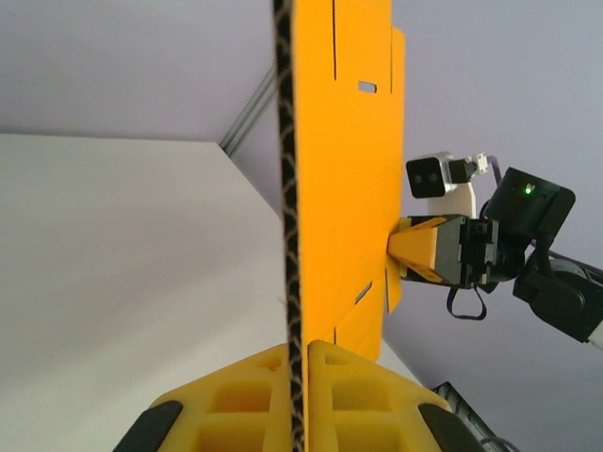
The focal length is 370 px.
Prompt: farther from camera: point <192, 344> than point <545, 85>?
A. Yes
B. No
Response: B. No

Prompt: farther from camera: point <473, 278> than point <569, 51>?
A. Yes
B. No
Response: B. No

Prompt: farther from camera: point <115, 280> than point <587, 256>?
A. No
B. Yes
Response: A. No

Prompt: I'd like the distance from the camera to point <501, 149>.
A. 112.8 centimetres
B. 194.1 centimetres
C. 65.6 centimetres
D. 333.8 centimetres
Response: C. 65.6 centimetres

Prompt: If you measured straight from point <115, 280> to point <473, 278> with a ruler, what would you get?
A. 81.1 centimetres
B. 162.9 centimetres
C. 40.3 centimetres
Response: C. 40.3 centimetres

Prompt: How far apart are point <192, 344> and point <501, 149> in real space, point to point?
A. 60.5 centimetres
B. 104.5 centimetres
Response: A. 60.5 centimetres

